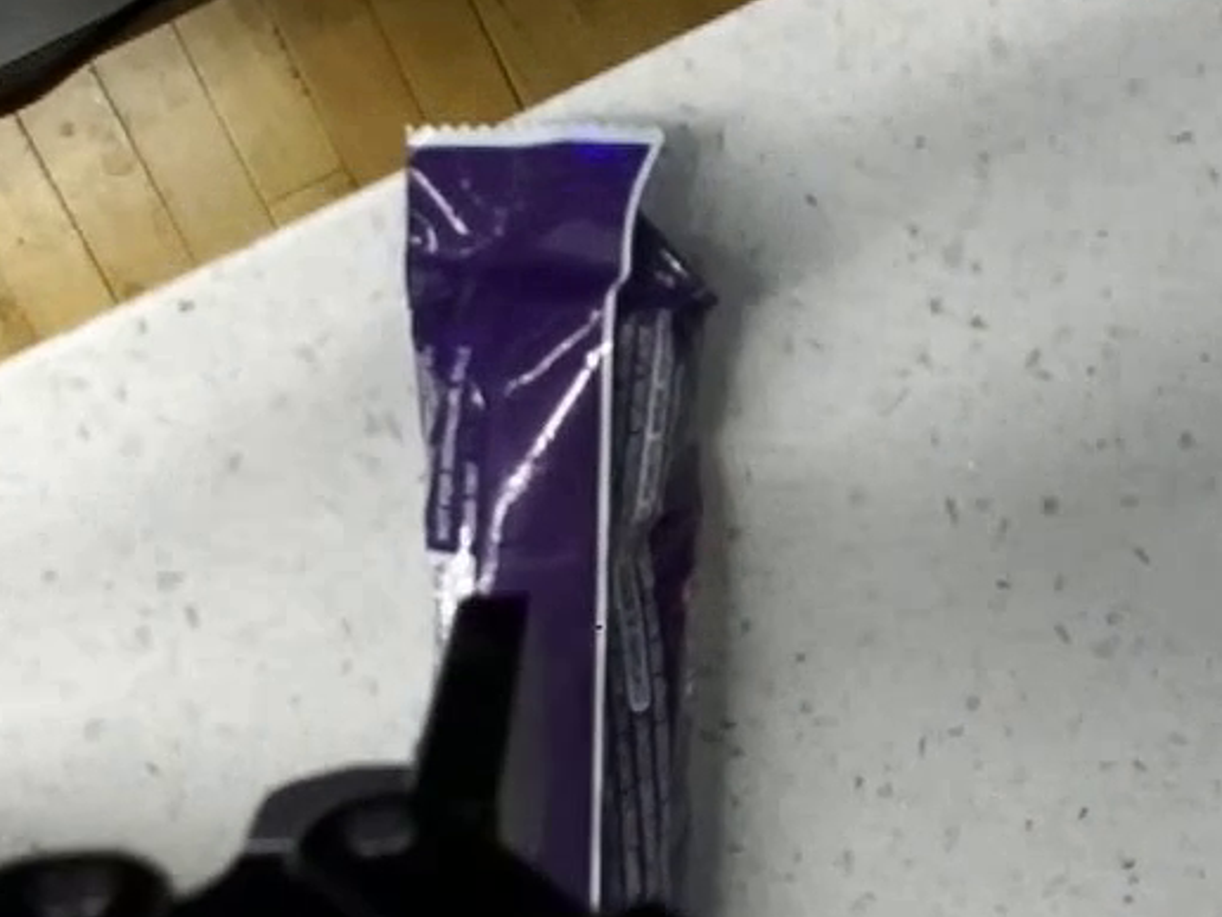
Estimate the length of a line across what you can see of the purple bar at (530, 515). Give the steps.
Actual size: about 3.8 cm
Edge pixels: (425, 515), (697, 515)
Size in pixels = 697 - 425 = 272 px
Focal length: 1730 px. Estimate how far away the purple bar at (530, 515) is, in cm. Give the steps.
Distance = focal length * actual size / size in pixels = 1730 * 3.8 / 272 = 24.2 cm
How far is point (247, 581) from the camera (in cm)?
26.1
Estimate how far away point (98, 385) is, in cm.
25.4
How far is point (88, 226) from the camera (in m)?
1.11
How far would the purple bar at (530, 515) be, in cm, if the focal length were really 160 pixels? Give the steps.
Distance = focal length * actual size / size in pixels = 160 * 3.8 / 272 = 2.2 cm
